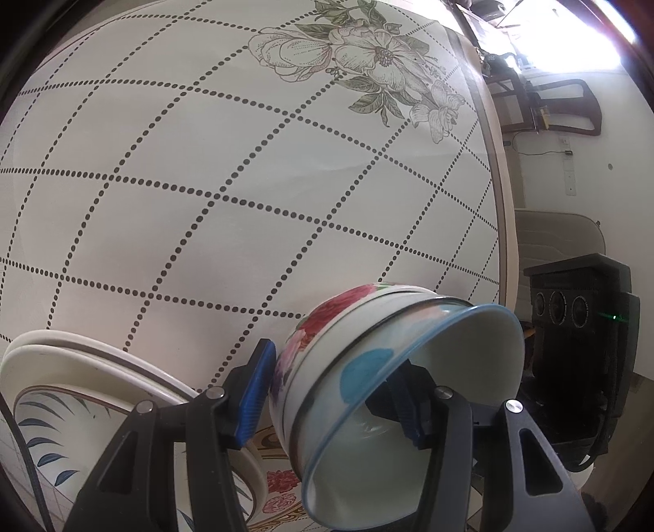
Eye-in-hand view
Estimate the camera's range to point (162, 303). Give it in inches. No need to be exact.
4 in.
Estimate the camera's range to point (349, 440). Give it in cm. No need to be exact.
13 cm.
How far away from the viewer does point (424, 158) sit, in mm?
167 mm.
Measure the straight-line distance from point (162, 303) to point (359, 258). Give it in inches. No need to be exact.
5 in.
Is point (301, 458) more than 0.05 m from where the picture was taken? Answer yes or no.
Yes.
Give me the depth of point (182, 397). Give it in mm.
89 mm.
